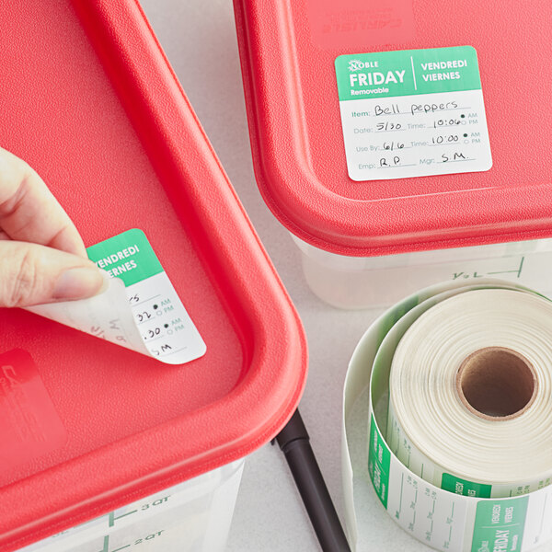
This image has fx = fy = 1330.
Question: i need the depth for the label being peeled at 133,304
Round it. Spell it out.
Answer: Forty centimetres.

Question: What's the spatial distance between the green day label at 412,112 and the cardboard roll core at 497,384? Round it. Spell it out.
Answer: Ten centimetres.

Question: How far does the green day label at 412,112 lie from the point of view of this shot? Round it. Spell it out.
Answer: Forty-four centimetres.

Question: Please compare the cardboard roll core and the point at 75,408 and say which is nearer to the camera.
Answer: The point at 75,408.

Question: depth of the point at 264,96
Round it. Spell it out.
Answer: Forty-four centimetres.

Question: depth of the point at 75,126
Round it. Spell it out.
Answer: Forty-two centimetres.

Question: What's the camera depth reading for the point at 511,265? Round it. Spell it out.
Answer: Forty-seven centimetres.

